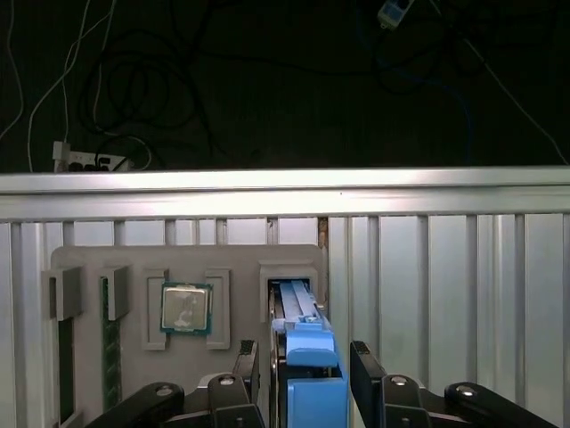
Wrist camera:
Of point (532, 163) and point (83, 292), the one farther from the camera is point (532, 163).
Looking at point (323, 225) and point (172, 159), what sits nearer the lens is point (323, 225).
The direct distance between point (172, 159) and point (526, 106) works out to 114.2 cm.
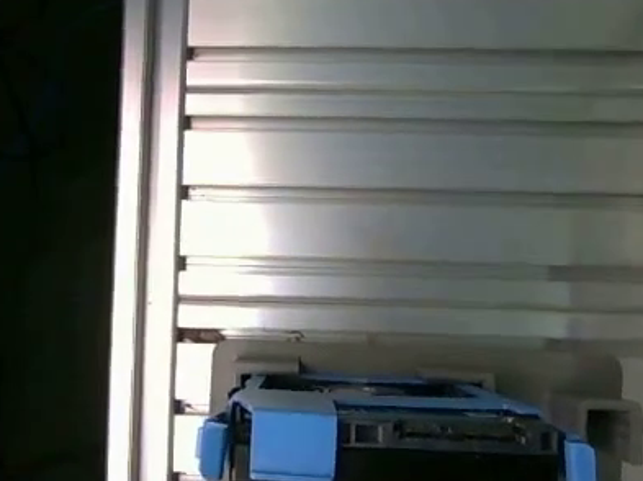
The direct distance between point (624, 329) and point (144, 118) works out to 28.7 cm.
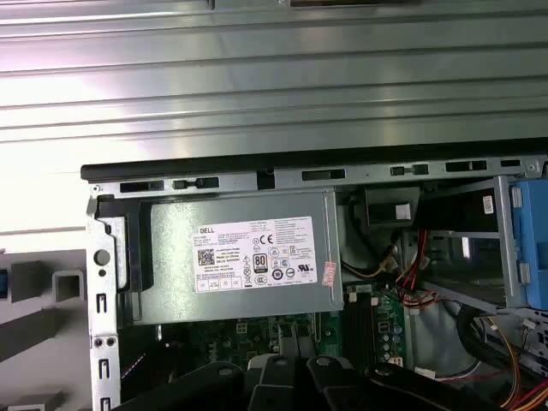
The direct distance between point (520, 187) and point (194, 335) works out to 30.8 cm.
